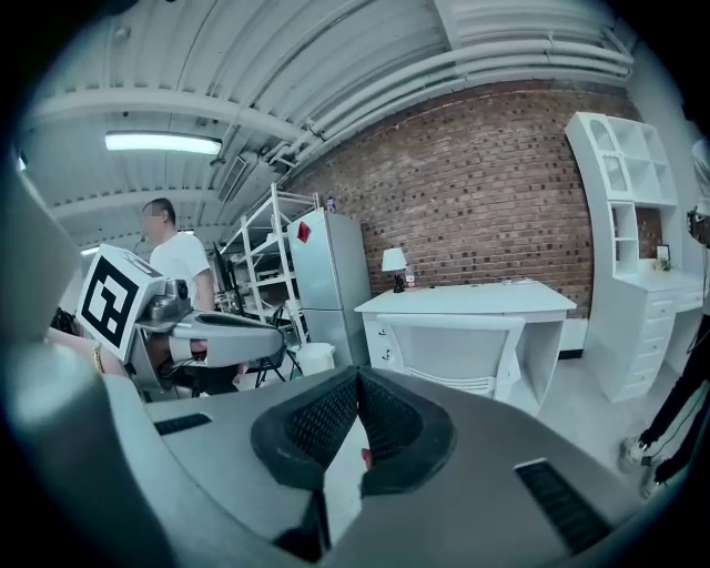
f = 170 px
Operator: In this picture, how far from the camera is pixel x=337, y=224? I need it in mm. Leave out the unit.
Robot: 1383
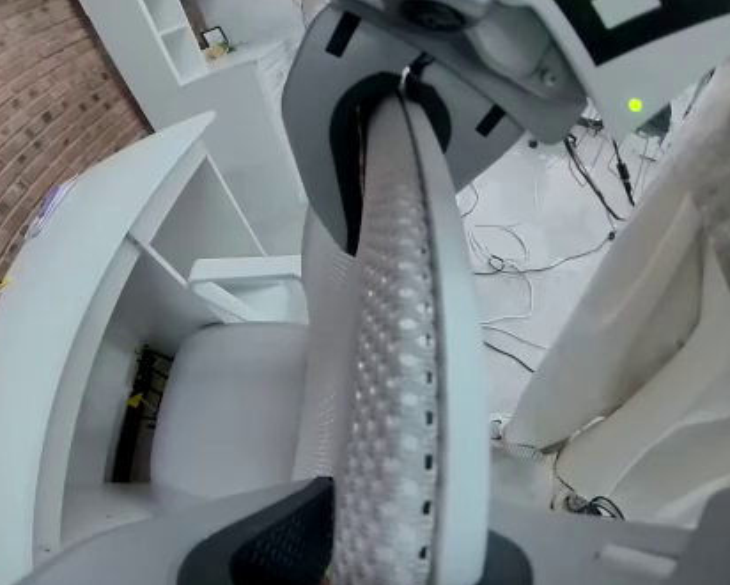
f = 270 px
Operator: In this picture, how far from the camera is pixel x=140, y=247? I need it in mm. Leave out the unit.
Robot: 388
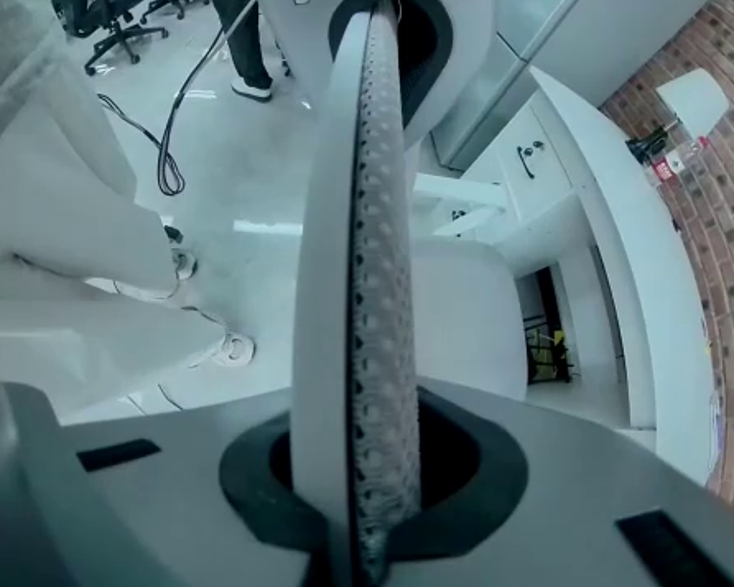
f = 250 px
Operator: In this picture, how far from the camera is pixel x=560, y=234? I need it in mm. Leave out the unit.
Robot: 624
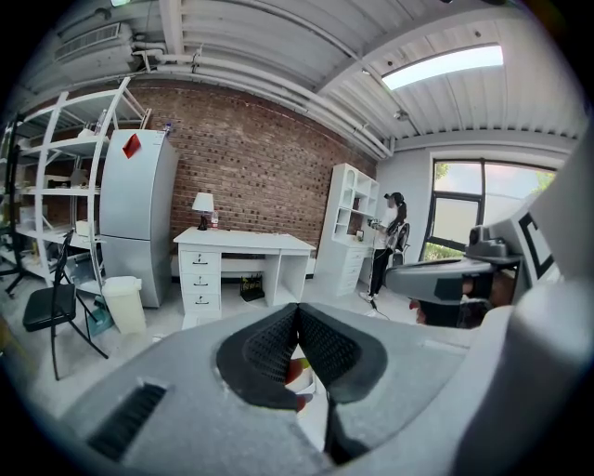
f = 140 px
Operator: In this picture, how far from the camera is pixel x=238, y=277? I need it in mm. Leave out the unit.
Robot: 1735
